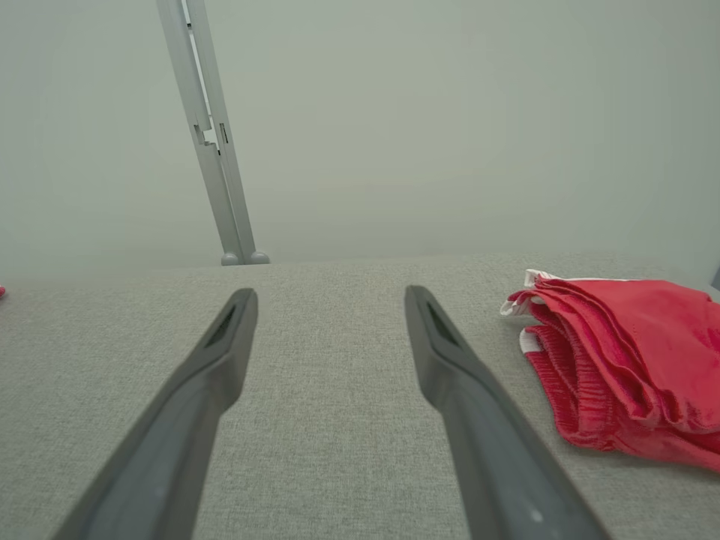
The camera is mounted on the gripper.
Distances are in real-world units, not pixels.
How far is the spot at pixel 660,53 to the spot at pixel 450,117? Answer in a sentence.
The distance separating the spot at pixel 660,53 and the spot at pixel 450,117 is roughly 12.5 inches.

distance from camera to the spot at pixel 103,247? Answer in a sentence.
Measured from the camera, the spot at pixel 103,247 is 30.2 inches away.

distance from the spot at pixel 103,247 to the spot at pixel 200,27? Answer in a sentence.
Measured in 3D, the distance from the spot at pixel 103,247 to the spot at pixel 200,27 is 20.1 inches.

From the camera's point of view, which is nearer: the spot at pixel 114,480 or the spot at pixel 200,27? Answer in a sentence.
Of the two, the spot at pixel 114,480 and the spot at pixel 200,27, the one nearest the camera is the spot at pixel 114,480.

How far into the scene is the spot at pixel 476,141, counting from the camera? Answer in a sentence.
The camera sees the spot at pixel 476,141 at a depth of 25.8 inches.

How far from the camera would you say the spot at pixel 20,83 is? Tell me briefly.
The spot at pixel 20,83 sits 23.6 inches from the camera.

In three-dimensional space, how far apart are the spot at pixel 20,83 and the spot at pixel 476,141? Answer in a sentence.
Going straight from the spot at pixel 20,83 to the spot at pixel 476,141 covers 33.2 inches.

